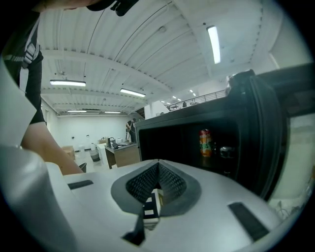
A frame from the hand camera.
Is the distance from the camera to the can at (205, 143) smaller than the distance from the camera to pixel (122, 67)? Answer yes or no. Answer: yes
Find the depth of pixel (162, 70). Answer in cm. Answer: 214.1cm
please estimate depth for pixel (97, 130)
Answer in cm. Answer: 438.6cm
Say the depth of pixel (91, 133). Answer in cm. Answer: 410.6cm
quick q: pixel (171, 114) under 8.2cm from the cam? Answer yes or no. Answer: no
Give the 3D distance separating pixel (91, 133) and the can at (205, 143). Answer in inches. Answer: 244.6in
